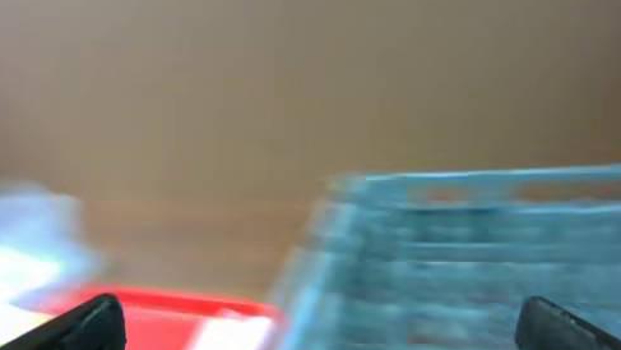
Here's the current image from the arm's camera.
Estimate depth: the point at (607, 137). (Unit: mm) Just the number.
523

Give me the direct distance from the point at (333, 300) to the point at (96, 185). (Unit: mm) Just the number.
658

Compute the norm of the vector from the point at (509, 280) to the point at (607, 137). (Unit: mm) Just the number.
289

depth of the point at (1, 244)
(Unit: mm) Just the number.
685

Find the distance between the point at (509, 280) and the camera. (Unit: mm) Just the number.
379

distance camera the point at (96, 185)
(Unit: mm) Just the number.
817

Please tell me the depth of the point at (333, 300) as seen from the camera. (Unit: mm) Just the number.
331

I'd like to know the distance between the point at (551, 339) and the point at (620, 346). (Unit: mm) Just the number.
14

